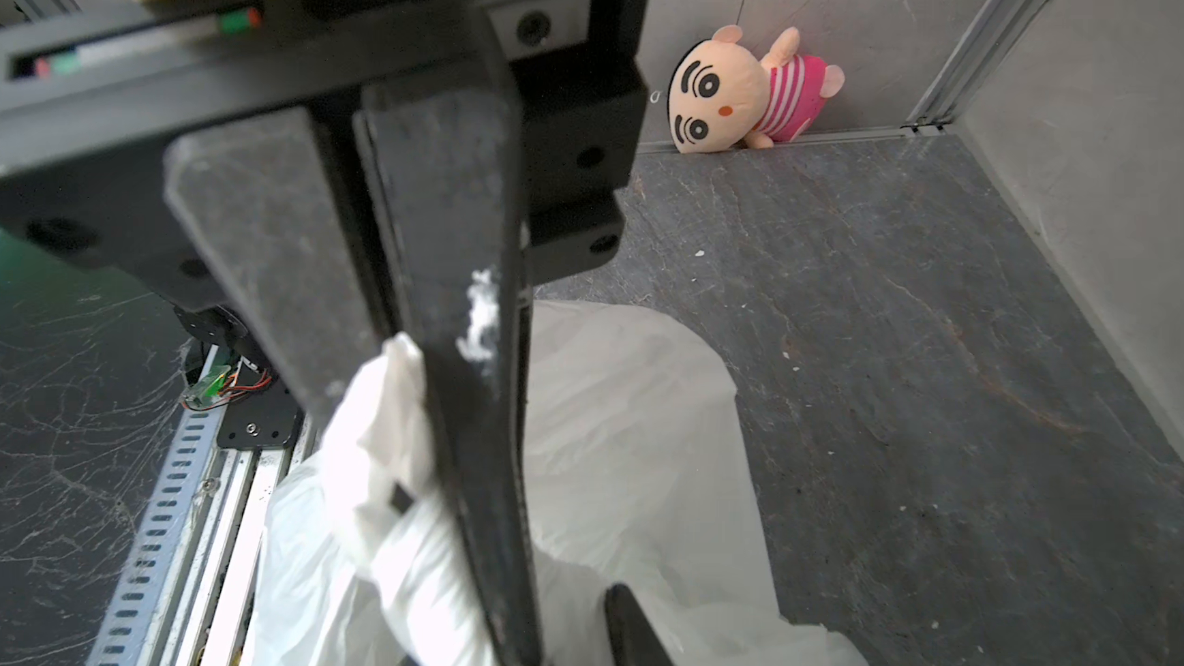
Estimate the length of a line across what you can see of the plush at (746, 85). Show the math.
Physical span ≈ 19.5 cm
Opposite edges: (668, 92), (844, 78)
Span in pixels = √((844 − 668)² + (92 − 78)²) = 177 px
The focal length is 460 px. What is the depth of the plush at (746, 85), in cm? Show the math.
Distance = focal length × physical span ÷ span in pixels = 460 × 19.5 ÷ 177 = 50.7 cm
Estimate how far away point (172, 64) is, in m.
0.060
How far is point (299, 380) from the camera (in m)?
0.063
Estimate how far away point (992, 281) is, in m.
0.436
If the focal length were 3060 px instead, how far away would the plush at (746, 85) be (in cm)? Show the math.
Distance = focal length × physical span ÷ span in pixels = 3060 × 19.5 ÷ 177 = 337.1 cm
